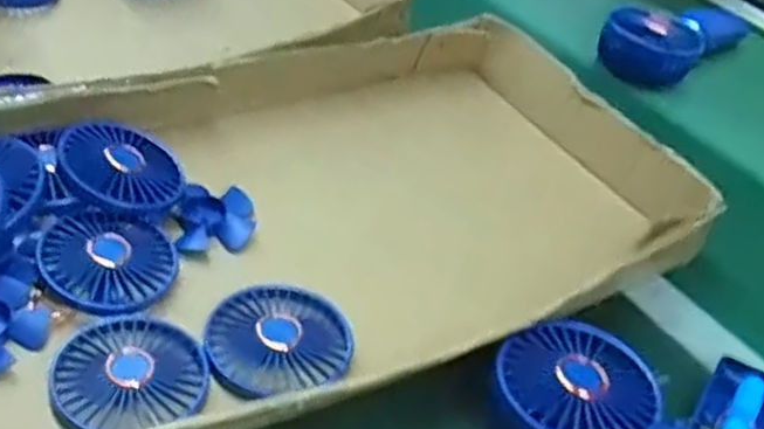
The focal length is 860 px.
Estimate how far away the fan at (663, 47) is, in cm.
83.4
